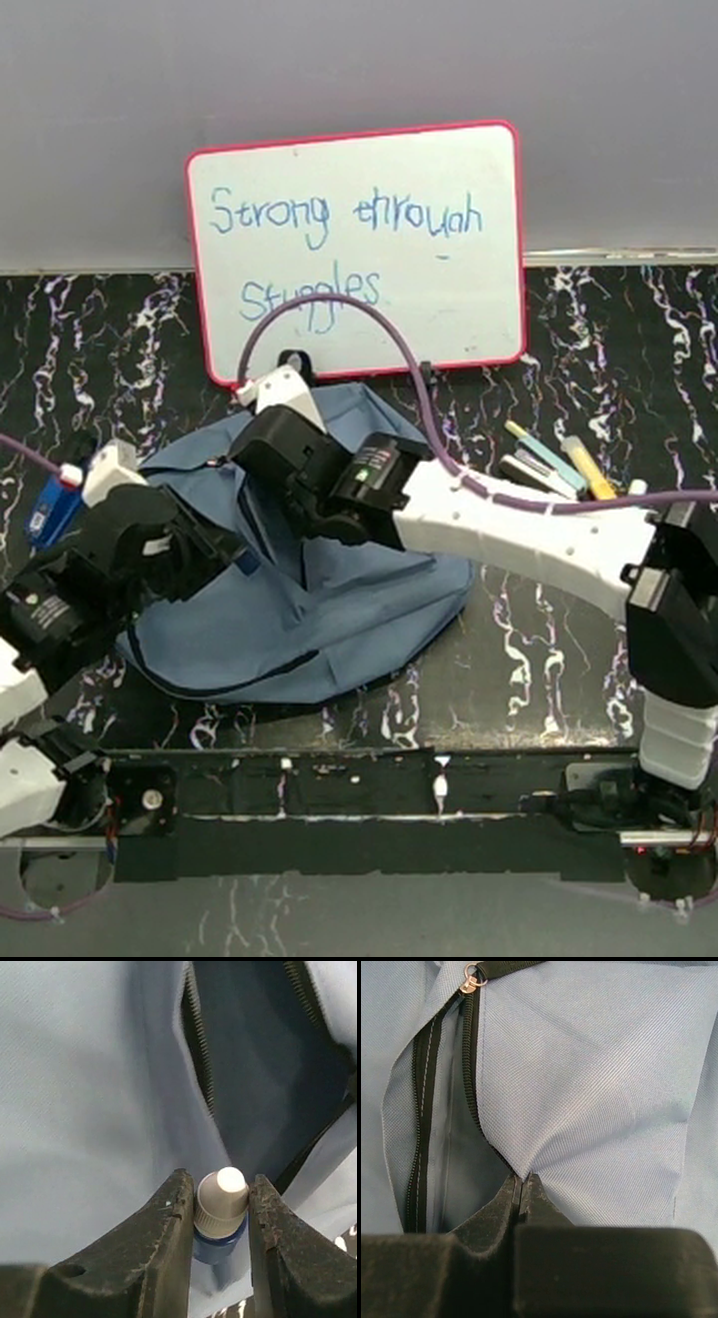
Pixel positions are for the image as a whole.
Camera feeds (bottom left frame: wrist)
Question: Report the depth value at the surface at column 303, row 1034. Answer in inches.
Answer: Around 8.0 in.

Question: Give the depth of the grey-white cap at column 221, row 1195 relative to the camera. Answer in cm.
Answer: Depth: 12.6 cm.

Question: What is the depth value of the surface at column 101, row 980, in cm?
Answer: About 19.8 cm.

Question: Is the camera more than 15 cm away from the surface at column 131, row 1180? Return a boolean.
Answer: True

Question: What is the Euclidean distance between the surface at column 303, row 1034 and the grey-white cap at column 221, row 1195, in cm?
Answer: 10.8 cm

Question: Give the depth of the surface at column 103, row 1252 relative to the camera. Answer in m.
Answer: Roughly 0.087 m from the viewpoint.

